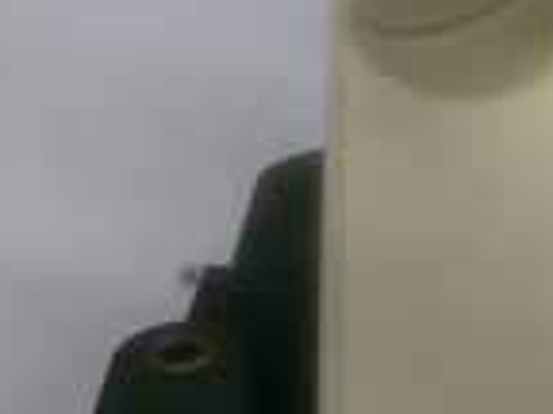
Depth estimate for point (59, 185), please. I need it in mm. Somewhere near 231 mm.
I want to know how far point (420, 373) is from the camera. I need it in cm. Close to 7.4 cm.
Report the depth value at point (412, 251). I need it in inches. Somewhere near 3.2 in.
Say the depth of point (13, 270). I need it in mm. Roughly 212 mm.
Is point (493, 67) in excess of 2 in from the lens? Yes
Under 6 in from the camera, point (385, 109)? Yes
